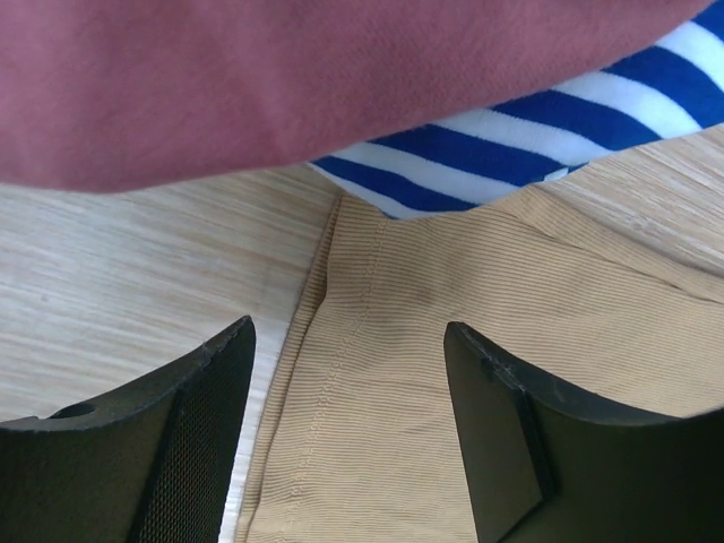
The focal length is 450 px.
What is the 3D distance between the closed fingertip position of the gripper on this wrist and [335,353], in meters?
0.02

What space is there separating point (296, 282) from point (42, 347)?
0.09m

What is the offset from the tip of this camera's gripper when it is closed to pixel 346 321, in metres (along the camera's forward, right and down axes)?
(0.015, -0.003, -0.001)

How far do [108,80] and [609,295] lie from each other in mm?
185

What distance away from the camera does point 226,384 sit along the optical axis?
0.11 m

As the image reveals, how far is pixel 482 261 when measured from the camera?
0.17m

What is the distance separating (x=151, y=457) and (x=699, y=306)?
21.7 centimetres

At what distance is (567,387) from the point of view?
0.09 m

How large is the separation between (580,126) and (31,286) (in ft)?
0.53

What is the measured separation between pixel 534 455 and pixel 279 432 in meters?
0.12

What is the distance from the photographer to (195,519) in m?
0.09

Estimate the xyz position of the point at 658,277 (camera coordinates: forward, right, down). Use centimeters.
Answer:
(18.2, 12.2, 0.2)

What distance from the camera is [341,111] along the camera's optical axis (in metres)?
0.06

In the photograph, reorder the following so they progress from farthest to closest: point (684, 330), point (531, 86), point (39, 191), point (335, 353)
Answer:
point (684, 330)
point (335, 353)
point (39, 191)
point (531, 86)

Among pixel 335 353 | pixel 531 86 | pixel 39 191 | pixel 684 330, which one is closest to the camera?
pixel 531 86

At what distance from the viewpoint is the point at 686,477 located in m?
0.05

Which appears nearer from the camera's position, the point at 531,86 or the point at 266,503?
the point at 531,86

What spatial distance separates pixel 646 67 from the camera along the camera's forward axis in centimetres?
6.2

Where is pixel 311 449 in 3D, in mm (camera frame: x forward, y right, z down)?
(182, -21, 72)

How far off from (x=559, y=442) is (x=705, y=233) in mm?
161

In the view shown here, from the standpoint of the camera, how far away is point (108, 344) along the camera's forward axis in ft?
0.50

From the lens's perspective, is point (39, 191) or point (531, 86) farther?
point (39, 191)

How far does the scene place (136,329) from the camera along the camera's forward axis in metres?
0.15

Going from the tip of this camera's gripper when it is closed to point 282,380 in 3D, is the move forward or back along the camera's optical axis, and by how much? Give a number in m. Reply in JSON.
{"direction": "forward", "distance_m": 0.019}

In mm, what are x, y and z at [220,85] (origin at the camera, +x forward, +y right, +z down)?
(59, -19, -25)

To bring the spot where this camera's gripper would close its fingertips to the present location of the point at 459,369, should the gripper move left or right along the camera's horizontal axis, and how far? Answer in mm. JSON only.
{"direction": "right", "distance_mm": 32}
